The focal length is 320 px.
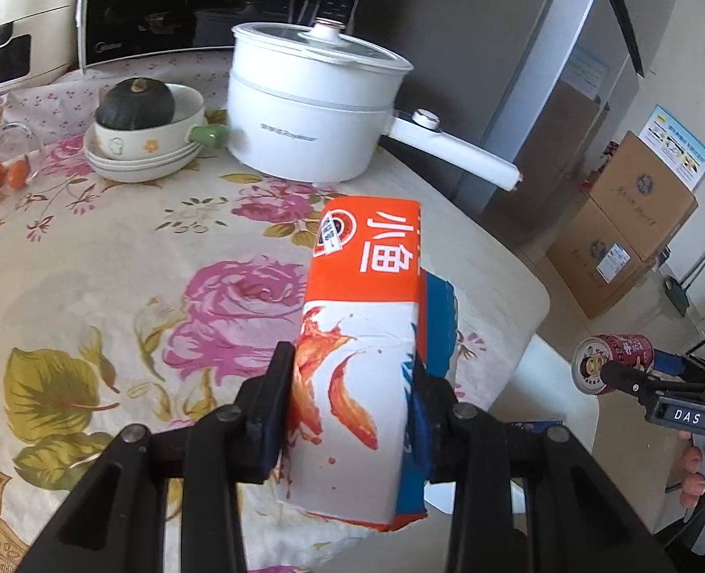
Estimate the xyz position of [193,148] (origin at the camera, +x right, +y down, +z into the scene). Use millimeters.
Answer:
(-190, -164, 328)

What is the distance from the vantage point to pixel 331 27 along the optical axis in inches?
11.86

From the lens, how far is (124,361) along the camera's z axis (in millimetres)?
199

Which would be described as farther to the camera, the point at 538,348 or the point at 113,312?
the point at 538,348

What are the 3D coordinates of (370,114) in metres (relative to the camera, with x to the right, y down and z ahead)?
(0.021, -0.199, 0.336)

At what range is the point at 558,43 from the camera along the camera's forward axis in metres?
0.318

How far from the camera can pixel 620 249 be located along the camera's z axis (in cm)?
80.1

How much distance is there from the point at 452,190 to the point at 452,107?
0.553 ft

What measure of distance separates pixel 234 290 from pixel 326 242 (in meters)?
0.181

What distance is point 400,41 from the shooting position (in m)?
0.555

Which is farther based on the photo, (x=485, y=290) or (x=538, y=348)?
(x=538, y=348)

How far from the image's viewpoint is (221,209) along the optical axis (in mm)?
329

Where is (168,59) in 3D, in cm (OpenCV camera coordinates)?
(-28.8, -35.4, 35.1)

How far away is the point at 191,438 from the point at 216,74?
56.4cm

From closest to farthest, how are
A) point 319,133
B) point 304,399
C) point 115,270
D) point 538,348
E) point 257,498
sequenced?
point 304,399 < point 257,498 < point 115,270 < point 319,133 < point 538,348

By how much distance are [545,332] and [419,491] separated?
0.911 meters

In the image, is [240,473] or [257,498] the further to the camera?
[257,498]

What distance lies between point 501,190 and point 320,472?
23.37 inches

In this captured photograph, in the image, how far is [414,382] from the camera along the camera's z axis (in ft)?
0.307

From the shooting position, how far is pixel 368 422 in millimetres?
87

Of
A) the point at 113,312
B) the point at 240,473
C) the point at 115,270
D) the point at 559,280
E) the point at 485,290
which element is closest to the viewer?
the point at 240,473

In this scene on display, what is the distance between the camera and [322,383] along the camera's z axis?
0.306 feet
